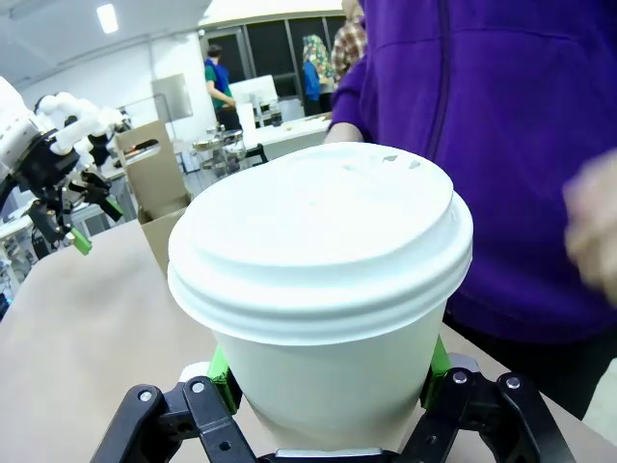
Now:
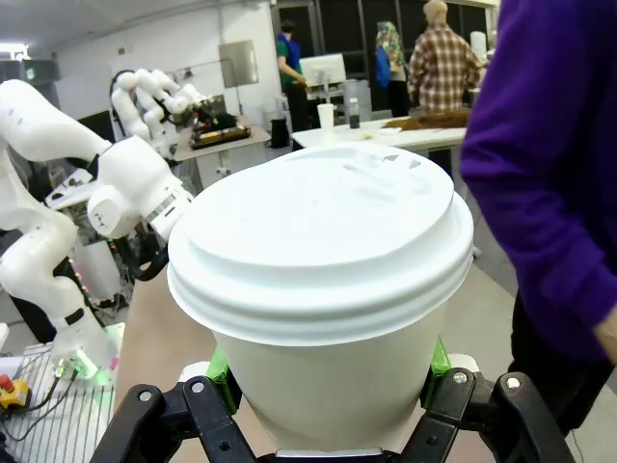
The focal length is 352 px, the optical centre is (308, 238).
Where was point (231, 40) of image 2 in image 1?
[163, 75]
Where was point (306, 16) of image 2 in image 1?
[234, 44]
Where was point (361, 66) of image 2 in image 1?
[293, 88]
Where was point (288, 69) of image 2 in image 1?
[217, 93]
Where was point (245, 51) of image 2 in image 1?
[177, 85]
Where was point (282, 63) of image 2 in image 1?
[211, 87]
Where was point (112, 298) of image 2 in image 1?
hidden
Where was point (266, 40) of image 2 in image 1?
[198, 73]
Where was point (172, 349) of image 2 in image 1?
[37, 324]
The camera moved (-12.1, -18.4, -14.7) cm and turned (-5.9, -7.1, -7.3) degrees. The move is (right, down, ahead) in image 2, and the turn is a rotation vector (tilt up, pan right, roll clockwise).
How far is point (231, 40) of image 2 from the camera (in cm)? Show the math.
Same point in image 1: (163, 75)
Lens distortion: too large to triangulate
Depth by eye ≈ 534.2 cm
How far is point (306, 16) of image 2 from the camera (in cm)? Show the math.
Same point in image 1: (234, 44)
Lens distortion: too large to triangulate
Depth by eye ≈ 538.8 cm
